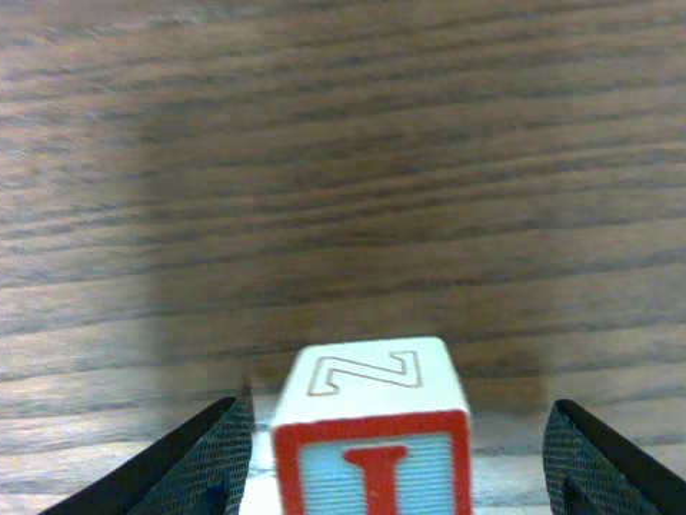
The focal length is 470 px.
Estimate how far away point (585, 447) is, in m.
0.07
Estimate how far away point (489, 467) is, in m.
0.11
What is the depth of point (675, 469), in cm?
10.8
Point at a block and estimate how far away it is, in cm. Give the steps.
Position in the image: (372, 412)
Endpoints: (272, 426), (468, 426)
Size in the image = 468 − 272 = 196 px
Real size ≈ 2.8 cm
Depth = focal length × real size / size in the image = 470 × 2.8 / 196 = 6.7 cm
